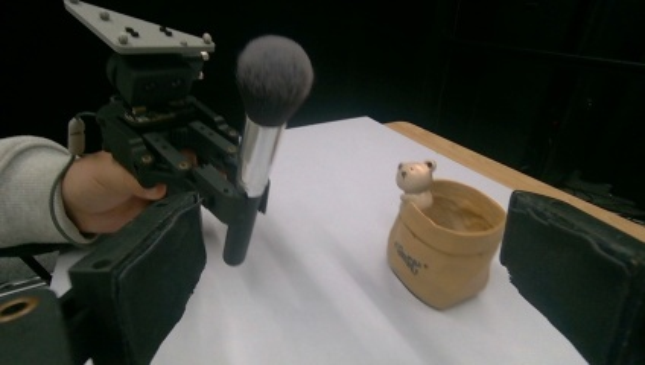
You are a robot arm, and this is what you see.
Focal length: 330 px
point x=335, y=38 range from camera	109.4 centimetres
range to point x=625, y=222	40.1 centimetres
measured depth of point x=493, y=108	146.4 centimetres
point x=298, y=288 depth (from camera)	27.6 centimetres
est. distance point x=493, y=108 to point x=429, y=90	29.5 centimetres
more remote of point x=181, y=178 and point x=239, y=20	Point x=239, y=20
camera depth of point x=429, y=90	147.3 centimetres
